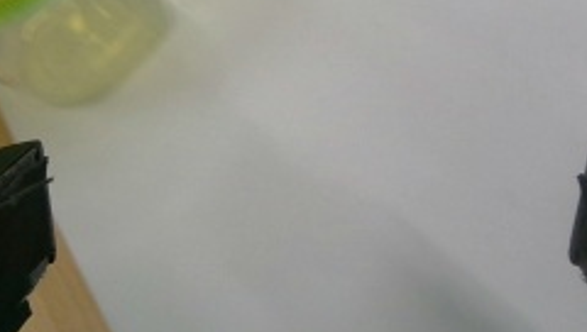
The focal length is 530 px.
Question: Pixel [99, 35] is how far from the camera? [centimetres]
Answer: The depth is 22.0 centimetres.

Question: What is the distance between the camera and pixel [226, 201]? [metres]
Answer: Approximately 0.169 metres.

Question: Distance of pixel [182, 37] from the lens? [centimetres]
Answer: I'd estimate 20.9 centimetres.

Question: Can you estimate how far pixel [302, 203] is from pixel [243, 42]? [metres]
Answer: Approximately 0.072 metres.

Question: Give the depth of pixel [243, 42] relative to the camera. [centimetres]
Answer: Somewhere near 20.0 centimetres.

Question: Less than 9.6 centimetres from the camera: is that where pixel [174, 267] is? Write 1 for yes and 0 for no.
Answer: 0

